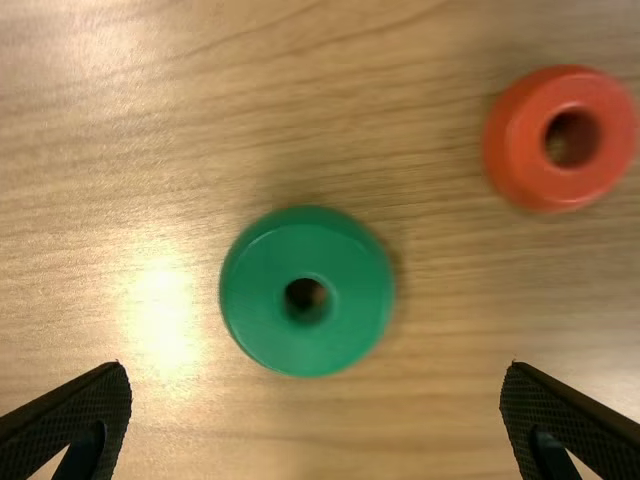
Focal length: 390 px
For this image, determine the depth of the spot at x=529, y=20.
121 mm

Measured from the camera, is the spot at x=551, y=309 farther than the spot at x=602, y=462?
Yes

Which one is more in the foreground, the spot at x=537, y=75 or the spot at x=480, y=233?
The spot at x=537, y=75

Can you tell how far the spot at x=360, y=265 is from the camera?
118 mm

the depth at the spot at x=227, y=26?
123 mm

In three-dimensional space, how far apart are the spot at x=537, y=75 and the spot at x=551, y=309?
82 mm

